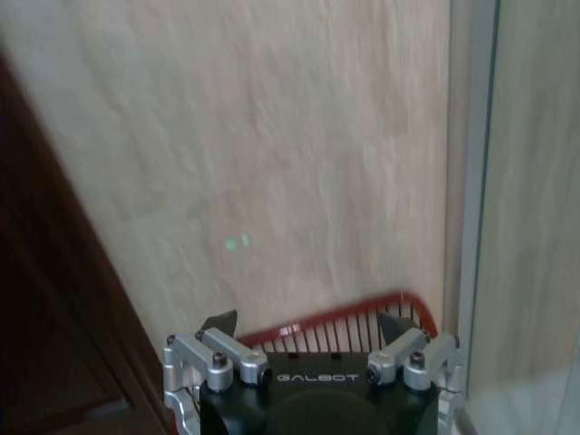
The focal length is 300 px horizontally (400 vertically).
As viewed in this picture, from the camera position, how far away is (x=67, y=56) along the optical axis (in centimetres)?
31.4

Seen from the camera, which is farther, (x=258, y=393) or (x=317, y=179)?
(x=317, y=179)

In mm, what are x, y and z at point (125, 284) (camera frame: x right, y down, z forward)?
(-247, 67, 424)

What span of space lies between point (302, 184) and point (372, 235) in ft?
0.370

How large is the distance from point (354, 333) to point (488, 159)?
0.259 metres

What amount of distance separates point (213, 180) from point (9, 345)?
1.819ft

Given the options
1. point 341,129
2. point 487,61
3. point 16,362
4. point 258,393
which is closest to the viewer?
point 258,393

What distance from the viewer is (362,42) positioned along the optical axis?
32.3 cm

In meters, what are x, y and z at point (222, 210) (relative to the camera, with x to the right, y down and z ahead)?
(-0.095, -0.013, 0.388)

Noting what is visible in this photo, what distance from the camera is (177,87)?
33.1cm

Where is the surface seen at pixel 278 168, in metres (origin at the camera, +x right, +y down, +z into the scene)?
(-0.020, -0.052, 0.370)

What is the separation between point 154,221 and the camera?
390mm

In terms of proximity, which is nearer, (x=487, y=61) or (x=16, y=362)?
(x=487, y=61)

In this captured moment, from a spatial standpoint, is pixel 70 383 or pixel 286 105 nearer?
pixel 286 105

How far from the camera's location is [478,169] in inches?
12.91

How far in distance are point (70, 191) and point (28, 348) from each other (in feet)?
1.328

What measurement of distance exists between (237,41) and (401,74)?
0.611ft

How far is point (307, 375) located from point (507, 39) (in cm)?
30.8

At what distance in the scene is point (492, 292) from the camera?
380mm

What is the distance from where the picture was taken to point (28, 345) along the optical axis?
1.907 ft

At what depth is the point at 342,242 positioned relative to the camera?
1.342 ft

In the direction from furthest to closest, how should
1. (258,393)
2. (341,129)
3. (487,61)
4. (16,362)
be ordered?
1. (16,362)
2. (341,129)
3. (487,61)
4. (258,393)

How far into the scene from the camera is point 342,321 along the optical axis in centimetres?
45.6
